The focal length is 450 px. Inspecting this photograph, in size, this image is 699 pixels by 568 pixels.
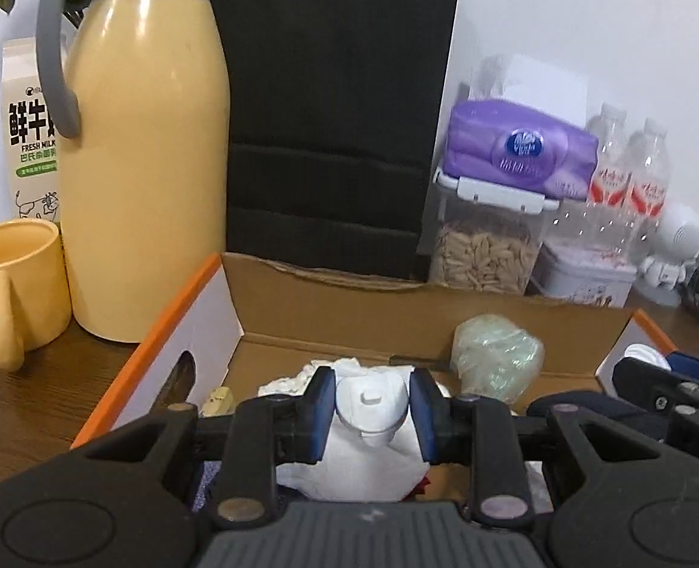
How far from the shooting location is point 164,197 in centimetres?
28.5

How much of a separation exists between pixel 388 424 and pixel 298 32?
13.79 inches

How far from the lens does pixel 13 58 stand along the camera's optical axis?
297 mm

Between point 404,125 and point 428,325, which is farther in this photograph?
point 404,125

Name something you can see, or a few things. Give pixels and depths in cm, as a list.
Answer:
- orange cardboard box (161, 341): 22.0 cm
- greenish plastic wad (495, 356): 27.8 cm
- yellow mug (11, 280): 25.2 cm
- black paper bag (335, 106): 38.1 cm
- white flip-top cap (372, 405): 14.0 cm
- white cloth (360, 467): 15.1 cm

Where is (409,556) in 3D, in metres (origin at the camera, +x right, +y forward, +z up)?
(0.007, 0.051, -0.036)

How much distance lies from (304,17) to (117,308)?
290 millimetres

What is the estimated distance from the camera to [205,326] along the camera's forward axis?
275 mm

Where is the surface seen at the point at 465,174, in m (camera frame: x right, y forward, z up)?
(0.103, 0.383, 0.098)

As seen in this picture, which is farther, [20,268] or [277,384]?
[20,268]

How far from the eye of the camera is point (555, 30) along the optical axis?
1.390 feet

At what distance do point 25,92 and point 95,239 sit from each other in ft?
0.63

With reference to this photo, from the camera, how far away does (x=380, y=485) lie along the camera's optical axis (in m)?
0.15

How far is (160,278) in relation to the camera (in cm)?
30.6

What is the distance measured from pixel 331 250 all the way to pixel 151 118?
8.83 inches

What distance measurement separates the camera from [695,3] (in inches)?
14.75

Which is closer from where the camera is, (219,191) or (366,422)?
(366,422)

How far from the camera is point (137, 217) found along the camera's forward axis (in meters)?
0.28
